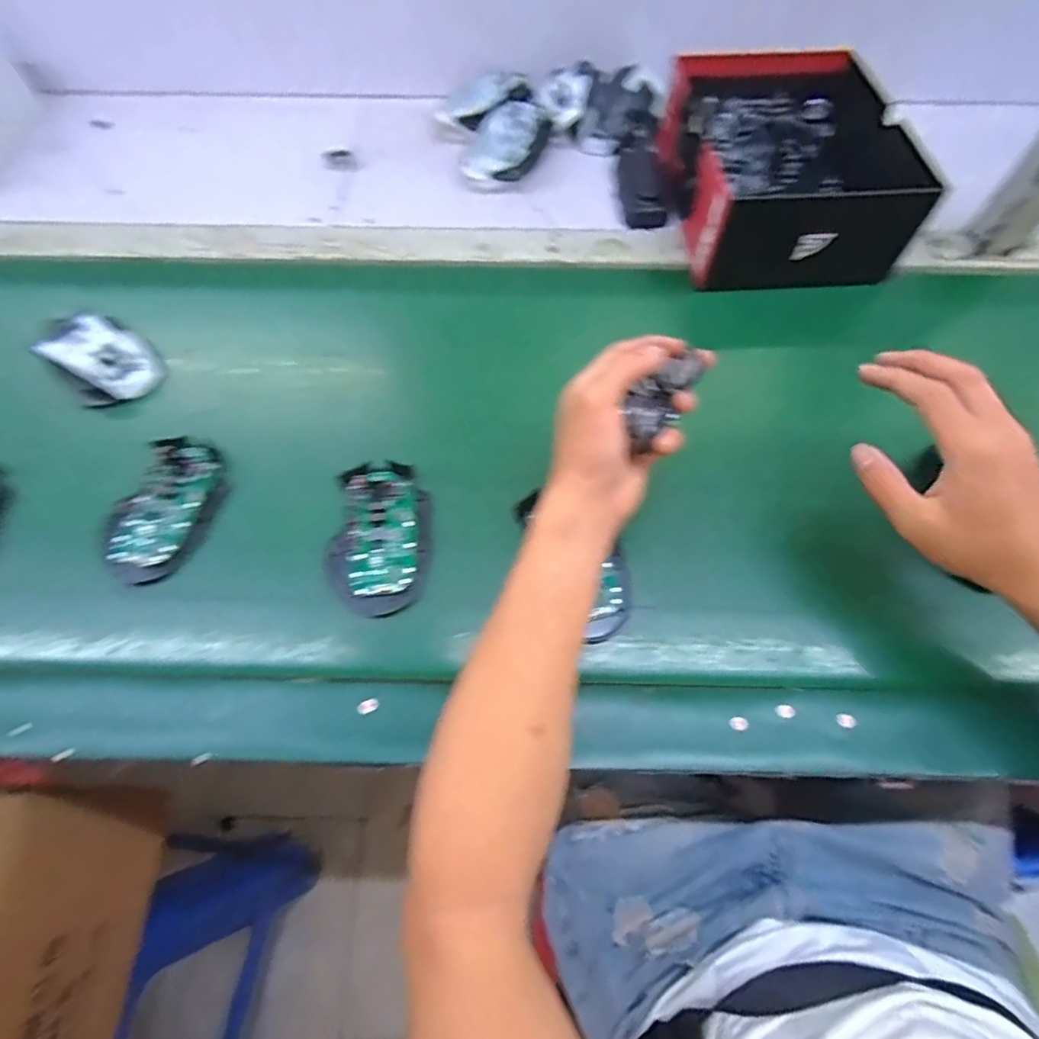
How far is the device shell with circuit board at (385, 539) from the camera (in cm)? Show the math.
Opposite edges: (393, 460), (367, 617)
Physical size: about 11.7 cm
Apparent size = sqrt((393 - 367)^2 + (617 - 460)^2) = 159 px
Focal length: about 540 px
Distance from the camera = focal length * physical size / apparent size = 540 * 11.7 / 159 = 39.7 cm
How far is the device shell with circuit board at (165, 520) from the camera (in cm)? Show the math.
Opposite edges: (206, 443), (123, 582)
Physical size: about 12.3 cm
Apparent size = sqrt((206 - 123)^2 + (582 - 443)^2) = 162 px
Distance from the camera = focal length * physical size / apparent size = 540 * 12.3 / 162 = 41.0 cm
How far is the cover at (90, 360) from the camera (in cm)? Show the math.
Opposite edges: (59, 320), (140, 399)
Physical size: about 9.7 cm
Apparent size = sqrt((140 - 59)^2 + (399 - 320)^2) = 113 px
Distance from the camera = focal length * physical size / apparent size = 540 * 9.7 / 113 = 46.4 cm
